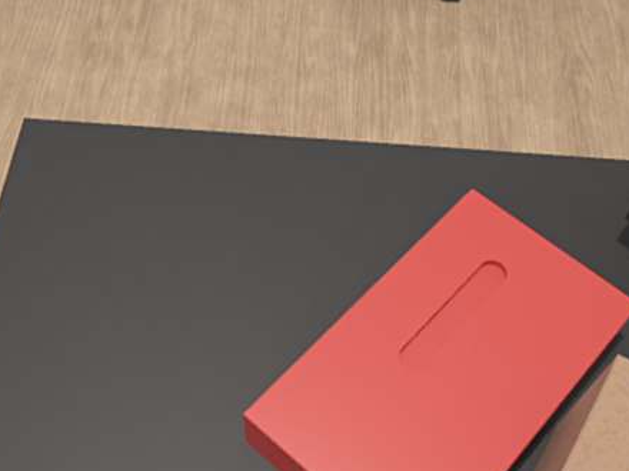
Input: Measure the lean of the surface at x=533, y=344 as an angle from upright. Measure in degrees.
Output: Roughly 90°.
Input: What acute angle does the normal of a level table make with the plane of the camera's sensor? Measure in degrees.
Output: Roughly 56°.
